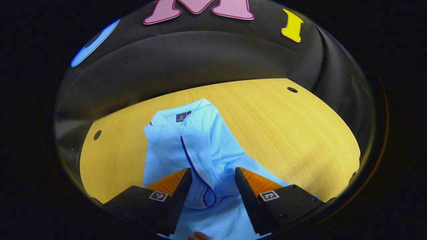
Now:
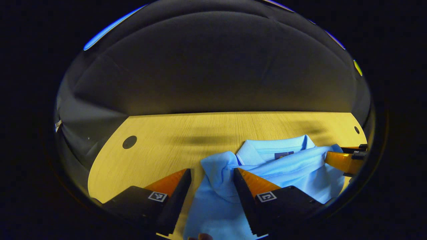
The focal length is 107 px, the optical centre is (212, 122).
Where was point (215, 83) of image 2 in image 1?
[135, 83]
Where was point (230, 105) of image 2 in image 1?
[151, 93]
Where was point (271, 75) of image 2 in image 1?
[163, 68]
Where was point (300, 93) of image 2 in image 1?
[196, 71]
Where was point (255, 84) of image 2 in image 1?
[156, 76]
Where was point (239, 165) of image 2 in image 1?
[151, 124]
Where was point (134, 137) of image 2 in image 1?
[101, 131]
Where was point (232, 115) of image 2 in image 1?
[154, 100]
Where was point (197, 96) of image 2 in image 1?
[129, 93]
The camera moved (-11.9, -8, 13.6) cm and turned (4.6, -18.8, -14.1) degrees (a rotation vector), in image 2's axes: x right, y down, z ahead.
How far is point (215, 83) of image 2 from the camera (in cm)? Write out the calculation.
Same point in image 1: (135, 83)
Lens distortion: too large to triangulate
Estimated depth ≈ 19.3 cm
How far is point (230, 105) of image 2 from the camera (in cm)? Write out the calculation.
Same point in image 1: (151, 93)
Lens distortion: too large to triangulate
Estimated depth ≈ 25.6 cm
